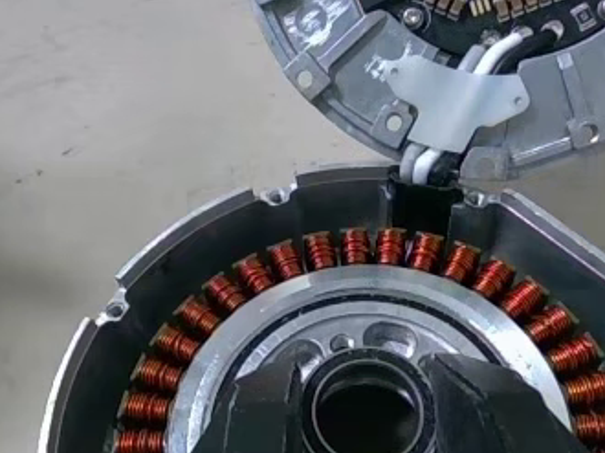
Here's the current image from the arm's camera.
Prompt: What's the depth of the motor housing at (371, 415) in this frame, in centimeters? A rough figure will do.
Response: 11 centimeters.

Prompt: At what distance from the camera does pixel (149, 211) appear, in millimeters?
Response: 160 millimeters.

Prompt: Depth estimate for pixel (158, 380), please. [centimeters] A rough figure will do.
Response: 11 centimeters.

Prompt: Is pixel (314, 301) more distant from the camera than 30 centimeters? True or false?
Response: False.

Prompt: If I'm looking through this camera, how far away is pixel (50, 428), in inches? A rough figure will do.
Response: 4 inches.

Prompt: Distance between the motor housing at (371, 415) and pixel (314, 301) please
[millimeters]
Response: 21 millimeters.

